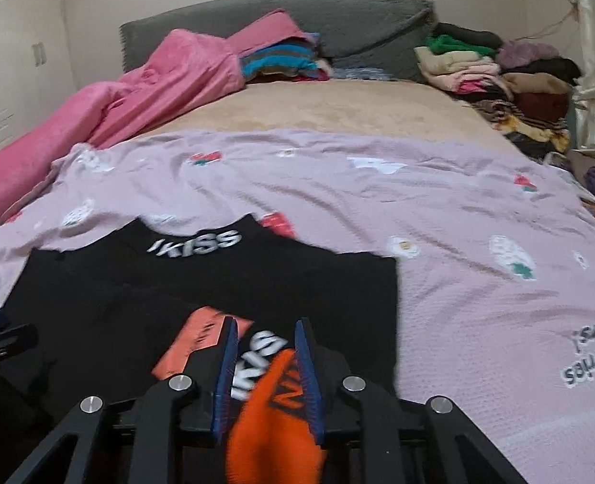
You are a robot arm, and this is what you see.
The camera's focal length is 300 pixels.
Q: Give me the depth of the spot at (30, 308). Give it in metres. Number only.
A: 0.194
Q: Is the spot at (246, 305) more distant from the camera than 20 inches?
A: No.
